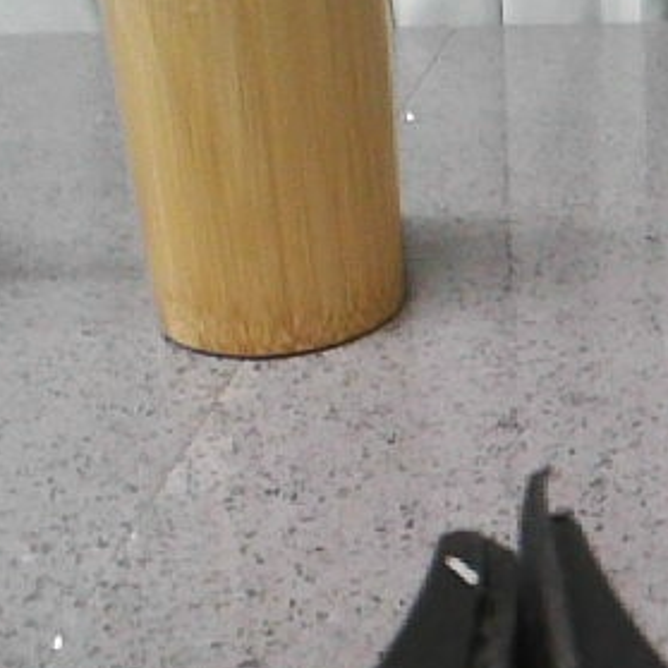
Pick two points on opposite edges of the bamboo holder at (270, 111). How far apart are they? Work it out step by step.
Real size ~ 7.5 cm
Edges: (128, 125), (390, 100)
Apparent size = sqrt((390 - 128)**2 + (125 - 100)**2) = 263 px
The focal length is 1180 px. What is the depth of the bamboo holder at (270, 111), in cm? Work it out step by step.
Distance from the camera = focal length * real size / apparent size = 1180 * 7.5 / 263 = 33.7 cm
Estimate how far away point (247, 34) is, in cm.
31.6
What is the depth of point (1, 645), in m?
0.247
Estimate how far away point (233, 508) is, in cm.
28.7
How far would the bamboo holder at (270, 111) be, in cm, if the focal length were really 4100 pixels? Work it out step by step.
Distance from the camera = focal length * real size / apparent size = 4100 * 7.5 / 263 = 116.9 cm
